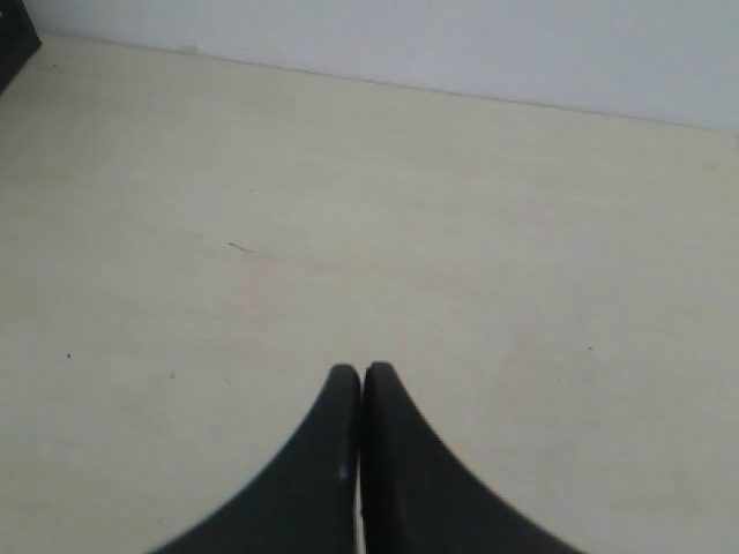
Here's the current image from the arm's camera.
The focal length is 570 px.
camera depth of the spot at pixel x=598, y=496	38.2 cm
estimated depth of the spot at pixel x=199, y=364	41.6 cm
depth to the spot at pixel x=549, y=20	52.4 cm
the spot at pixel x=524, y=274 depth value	48.3 cm
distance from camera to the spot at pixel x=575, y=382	42.9 cm
